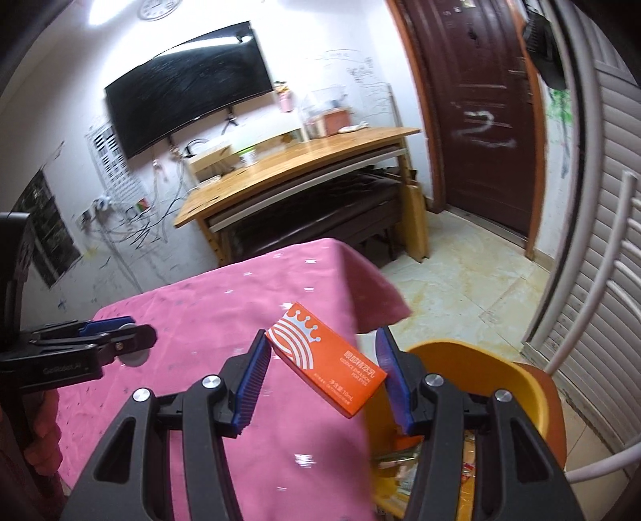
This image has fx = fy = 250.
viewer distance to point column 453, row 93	43.8 inches
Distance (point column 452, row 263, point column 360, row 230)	23.6 inches
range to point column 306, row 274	11.0 inches
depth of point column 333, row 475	4.7 inches
